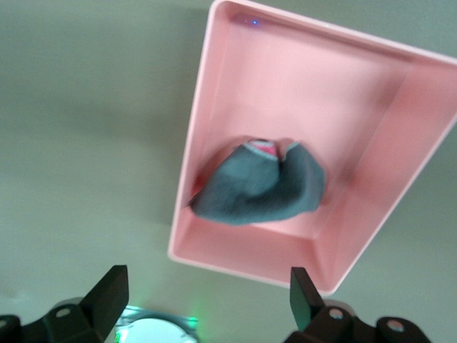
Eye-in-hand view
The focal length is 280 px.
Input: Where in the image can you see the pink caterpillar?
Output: This image doesn't seem to have a pink caterpillar in it.
